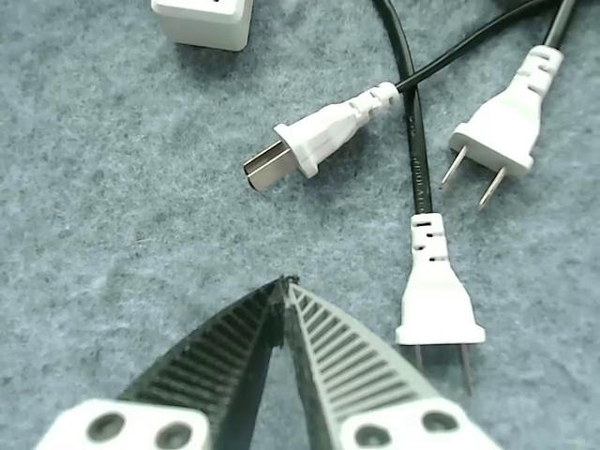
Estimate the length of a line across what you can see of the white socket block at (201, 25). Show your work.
Physical span ≈ 2.9 cm
Edges: (160, 25), (248, 25)
Span in pixels = 248 - 160 = 88 px
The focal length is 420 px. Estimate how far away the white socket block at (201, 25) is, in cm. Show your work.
Distance from the camera = focal length × physical span / span in pixels = 420 × 2.9 / 88 = 13.8 cm
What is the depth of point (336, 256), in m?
0.138
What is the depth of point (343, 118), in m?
0.126
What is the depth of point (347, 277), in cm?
13.7
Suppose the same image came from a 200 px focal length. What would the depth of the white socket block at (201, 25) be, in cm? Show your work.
Distance from the camera = focal length × physical span / span in pixels = 200 × 2.9 / 88 = 6.6 cm
